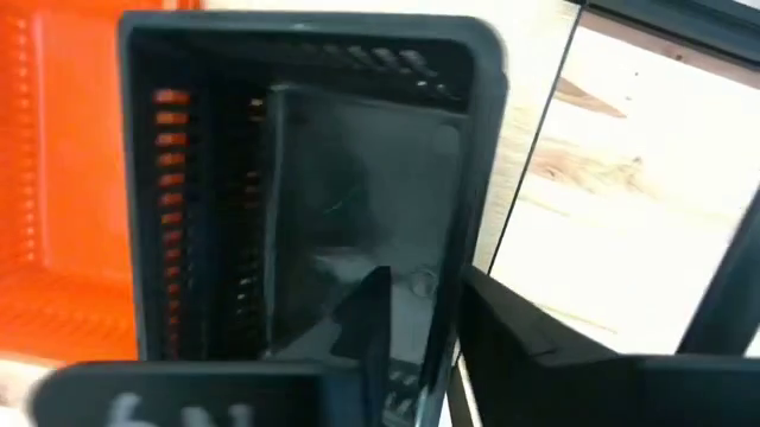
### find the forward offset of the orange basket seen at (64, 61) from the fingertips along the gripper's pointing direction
15.0 cm

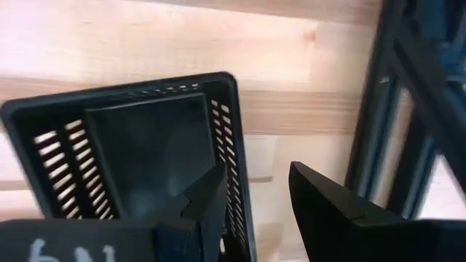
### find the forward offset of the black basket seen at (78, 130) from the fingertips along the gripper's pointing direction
4.7 cm

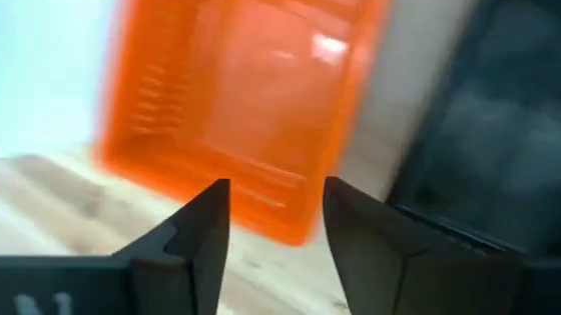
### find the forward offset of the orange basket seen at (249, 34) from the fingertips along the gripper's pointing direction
15.0 cm

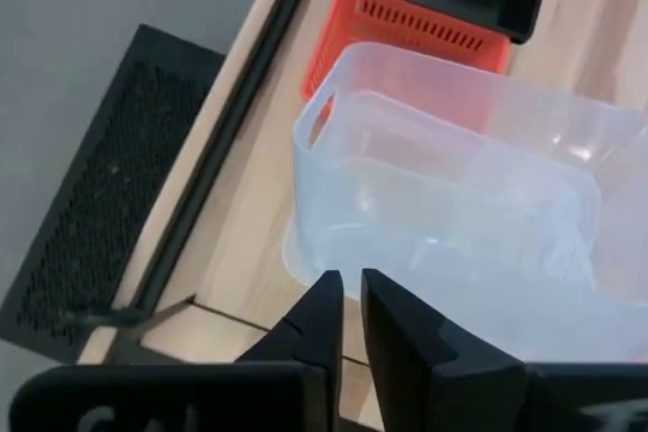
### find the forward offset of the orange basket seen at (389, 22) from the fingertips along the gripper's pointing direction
31.6 cm

